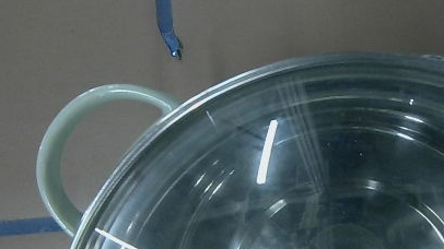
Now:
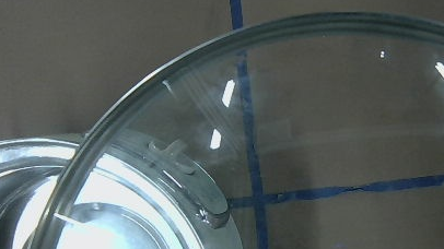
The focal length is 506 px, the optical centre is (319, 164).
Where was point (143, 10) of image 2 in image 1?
out of view
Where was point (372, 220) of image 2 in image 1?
out of view
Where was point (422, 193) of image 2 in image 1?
out of view
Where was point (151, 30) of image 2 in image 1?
out of view
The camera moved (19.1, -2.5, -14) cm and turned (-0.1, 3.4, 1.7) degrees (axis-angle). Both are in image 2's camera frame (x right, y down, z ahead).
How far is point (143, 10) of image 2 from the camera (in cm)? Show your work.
Match in image 1: out of view, so can't triangulate
Depth ≈ 45.9 cm
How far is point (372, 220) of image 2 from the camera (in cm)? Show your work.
Match in image 1: out of view, so can't triangulate
Depth ≈ 47.0 cm
